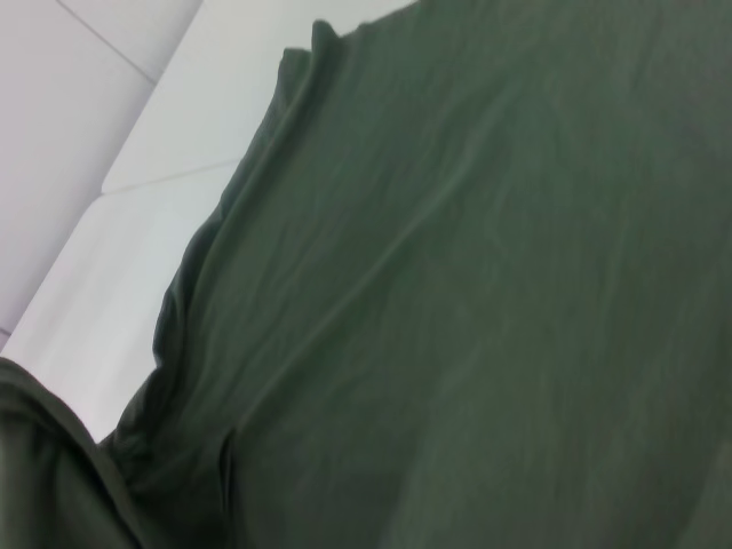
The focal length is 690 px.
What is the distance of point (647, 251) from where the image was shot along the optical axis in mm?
320

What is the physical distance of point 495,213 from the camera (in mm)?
396

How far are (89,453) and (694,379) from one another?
0.324 metres

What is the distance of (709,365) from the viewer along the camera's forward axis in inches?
10.70

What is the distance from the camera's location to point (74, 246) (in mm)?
837

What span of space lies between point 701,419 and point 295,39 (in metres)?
0.586

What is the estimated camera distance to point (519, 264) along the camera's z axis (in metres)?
0.365

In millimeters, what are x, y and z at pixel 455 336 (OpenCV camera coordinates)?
(44, 32, 368)

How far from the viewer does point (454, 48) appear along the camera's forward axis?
1.682ft

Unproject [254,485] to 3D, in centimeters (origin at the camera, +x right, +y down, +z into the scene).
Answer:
(-6.9, 12.1, 40.6)

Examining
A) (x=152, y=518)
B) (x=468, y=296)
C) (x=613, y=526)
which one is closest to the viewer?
(x=613, y=526)

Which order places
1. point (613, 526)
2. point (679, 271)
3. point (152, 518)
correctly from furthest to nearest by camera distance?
point (152, 518)
point (679, 271)
point (613, 526)

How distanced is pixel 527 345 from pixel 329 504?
13.3cm

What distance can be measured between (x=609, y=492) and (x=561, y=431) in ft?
0.119

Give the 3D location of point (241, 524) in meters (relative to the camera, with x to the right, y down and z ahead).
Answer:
(-0.074, 0.140, 0.397)

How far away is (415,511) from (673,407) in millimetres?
127

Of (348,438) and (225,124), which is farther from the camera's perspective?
(225,124)

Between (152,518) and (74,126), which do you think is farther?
(74,126)

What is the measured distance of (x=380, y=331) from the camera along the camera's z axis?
1.336ft

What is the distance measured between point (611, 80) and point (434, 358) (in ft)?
0.607

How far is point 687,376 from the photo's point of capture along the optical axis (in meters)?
0.275

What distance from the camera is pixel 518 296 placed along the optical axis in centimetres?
35.4

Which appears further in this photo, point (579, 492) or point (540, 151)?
point (540, 151)
